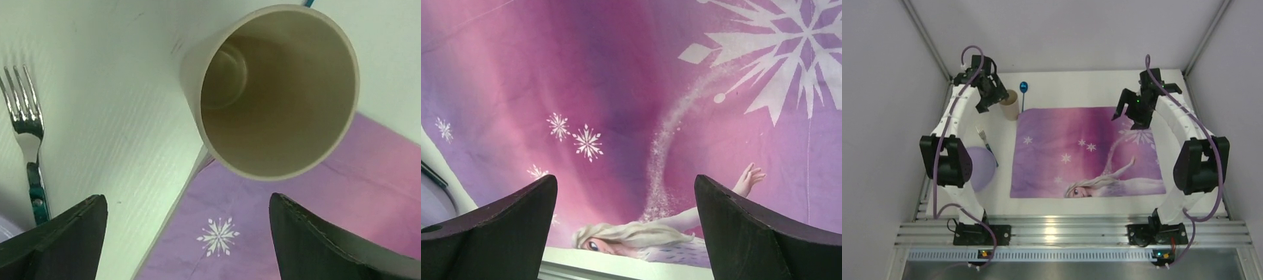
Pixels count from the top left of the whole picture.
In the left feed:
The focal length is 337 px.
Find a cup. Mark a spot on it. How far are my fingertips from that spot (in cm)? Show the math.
Where the fingertips would meet: at (186, 203), depth ~ 14.9 cm
Cup: at (275, 89), depth ~ 24.3 cm
Ahead = object depth - fingertip depth = 24.3 - 14.9 = 9.4 cm
Right of the fingertips ~ 6.5 cm
Down from the fingertips ~ -7.0 cm
Distance = sqrt(ahead**2 + right**2 + down**2) = sqrt(9.4**2 + 6.5**2 + (-7.0)**2) = 13.4 cm
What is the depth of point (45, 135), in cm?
27.6
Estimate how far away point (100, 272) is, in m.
0.325
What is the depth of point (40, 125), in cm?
27.2
